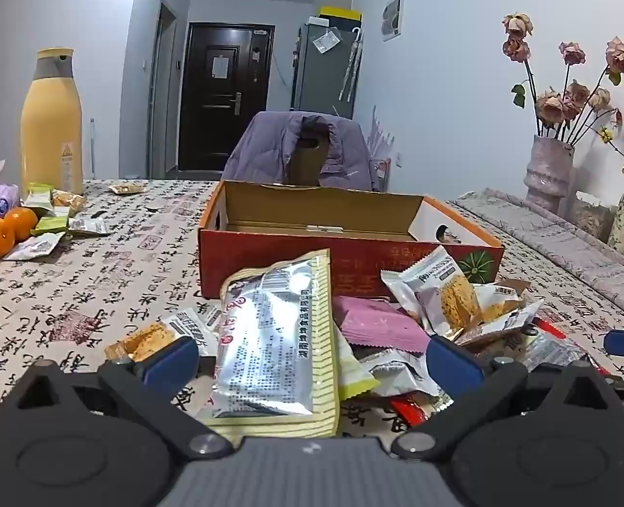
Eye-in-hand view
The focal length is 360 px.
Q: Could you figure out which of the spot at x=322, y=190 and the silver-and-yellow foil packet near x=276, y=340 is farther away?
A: spot at x=322, y=190
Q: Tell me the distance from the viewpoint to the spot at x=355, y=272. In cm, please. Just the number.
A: 34.3
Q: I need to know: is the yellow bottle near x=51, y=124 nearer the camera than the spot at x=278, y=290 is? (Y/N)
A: N
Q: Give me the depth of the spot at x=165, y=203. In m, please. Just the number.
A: 0.614
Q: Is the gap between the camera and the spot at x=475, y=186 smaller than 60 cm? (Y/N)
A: N
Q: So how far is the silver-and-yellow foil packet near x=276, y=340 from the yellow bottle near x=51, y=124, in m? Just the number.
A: 0.619
